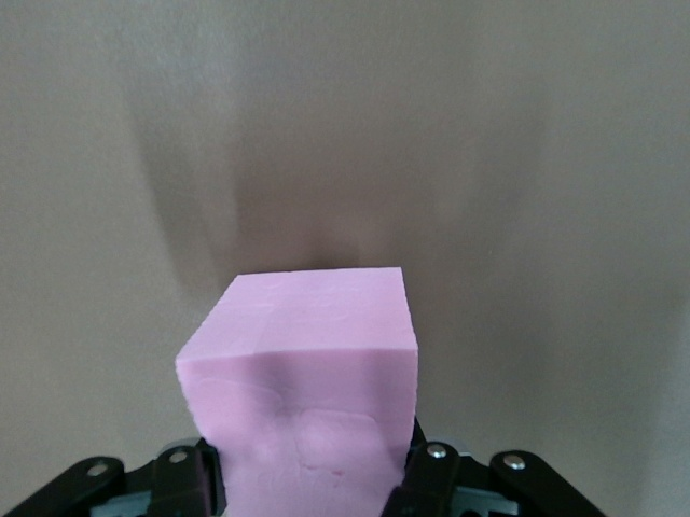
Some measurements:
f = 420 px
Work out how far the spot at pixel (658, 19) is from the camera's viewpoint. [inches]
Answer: 5.8
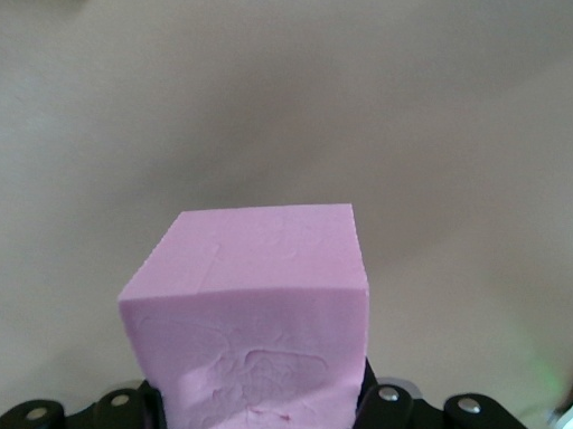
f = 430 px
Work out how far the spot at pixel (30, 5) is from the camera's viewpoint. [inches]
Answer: 10.8
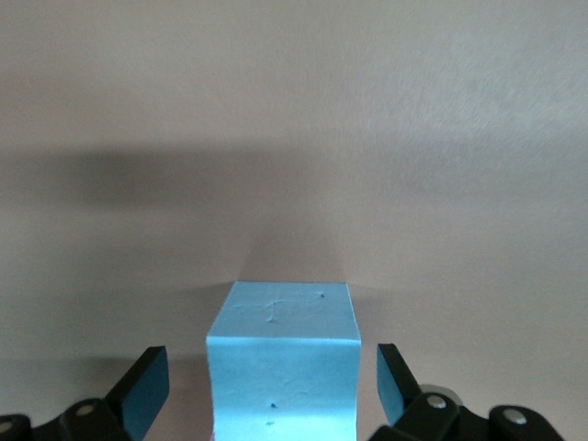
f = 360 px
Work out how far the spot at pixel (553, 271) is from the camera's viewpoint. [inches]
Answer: 7.3
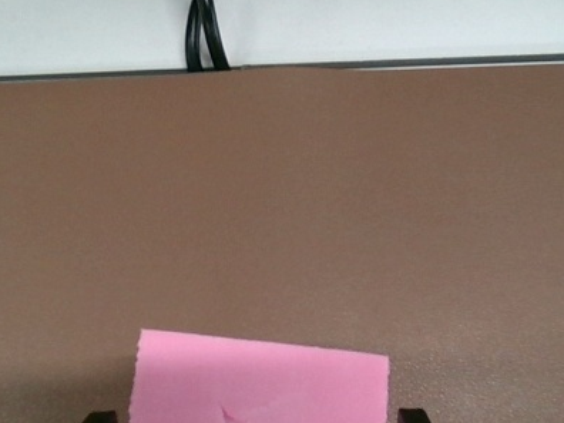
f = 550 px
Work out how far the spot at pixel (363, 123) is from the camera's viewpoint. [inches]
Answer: 8.7
